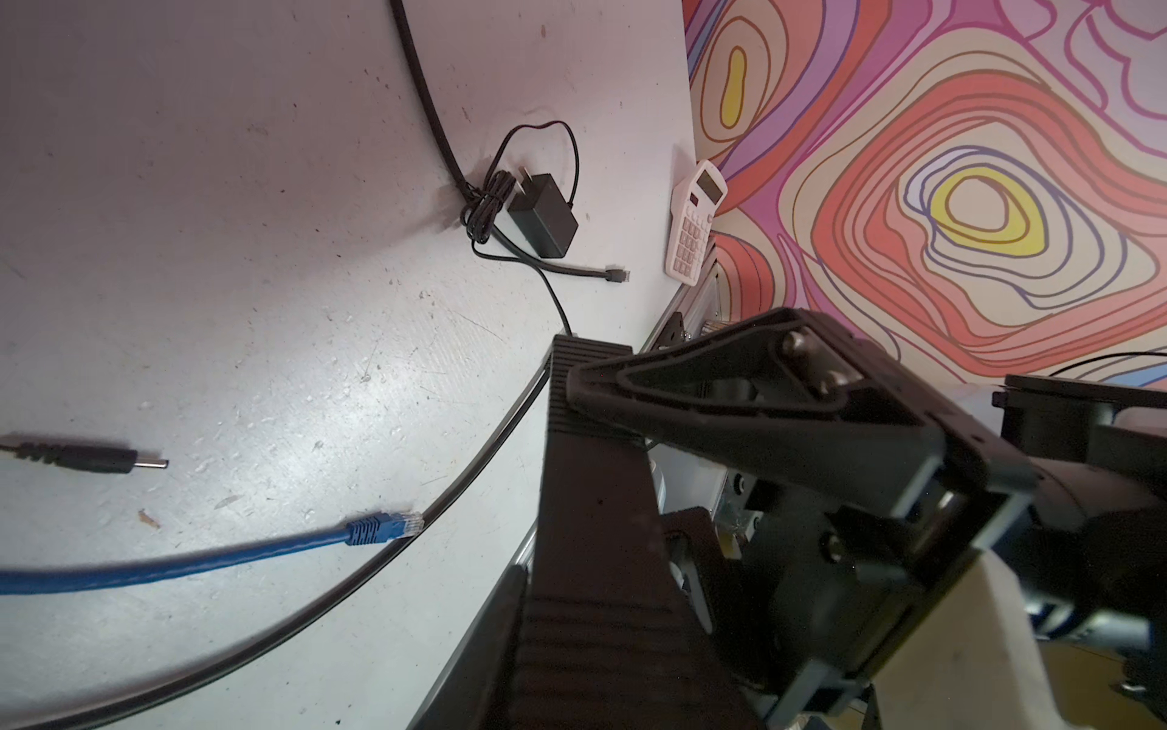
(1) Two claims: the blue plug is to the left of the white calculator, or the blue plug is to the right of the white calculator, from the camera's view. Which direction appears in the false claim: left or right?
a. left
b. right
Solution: b
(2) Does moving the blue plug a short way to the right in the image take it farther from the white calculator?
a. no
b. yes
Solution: a
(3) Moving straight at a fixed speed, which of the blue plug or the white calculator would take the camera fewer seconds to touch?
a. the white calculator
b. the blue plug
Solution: b
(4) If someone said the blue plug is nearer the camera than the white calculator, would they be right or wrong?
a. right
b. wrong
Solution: a
